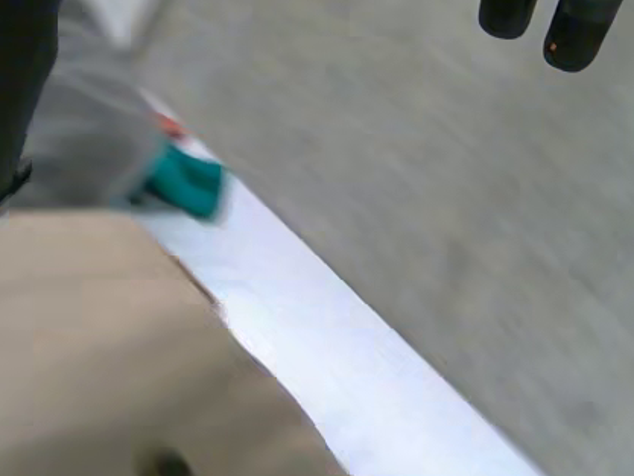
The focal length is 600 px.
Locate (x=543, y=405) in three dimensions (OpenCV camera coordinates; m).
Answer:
(0.215, 0.158, 0.574)

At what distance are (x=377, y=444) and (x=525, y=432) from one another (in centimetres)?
19.8

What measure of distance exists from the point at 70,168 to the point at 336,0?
48.7cm

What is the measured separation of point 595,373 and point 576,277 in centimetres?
8.8

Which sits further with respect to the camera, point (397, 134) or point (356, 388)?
point (397, 134)

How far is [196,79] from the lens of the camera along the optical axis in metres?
0.90

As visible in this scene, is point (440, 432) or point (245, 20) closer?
point (440, 432)

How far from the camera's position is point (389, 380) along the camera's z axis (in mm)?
558

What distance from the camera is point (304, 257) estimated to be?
0.67 metres

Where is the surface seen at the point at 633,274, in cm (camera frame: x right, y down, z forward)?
(28.7, 3.3, 54.1)

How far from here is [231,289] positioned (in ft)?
1.67

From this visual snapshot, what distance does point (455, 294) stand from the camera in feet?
2.08

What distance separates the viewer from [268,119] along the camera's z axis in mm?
816

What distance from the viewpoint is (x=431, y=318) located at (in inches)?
25.53

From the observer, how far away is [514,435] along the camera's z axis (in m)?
0.59

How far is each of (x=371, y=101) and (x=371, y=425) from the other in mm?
398

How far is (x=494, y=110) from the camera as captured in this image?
632 mm

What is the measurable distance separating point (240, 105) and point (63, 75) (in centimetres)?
40.6

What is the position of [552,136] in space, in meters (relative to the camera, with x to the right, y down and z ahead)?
(0.237, -0.103, 0.595)

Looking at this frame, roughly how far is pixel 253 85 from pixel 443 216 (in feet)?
1.15

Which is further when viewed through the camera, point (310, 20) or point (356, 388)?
point (310, 20)
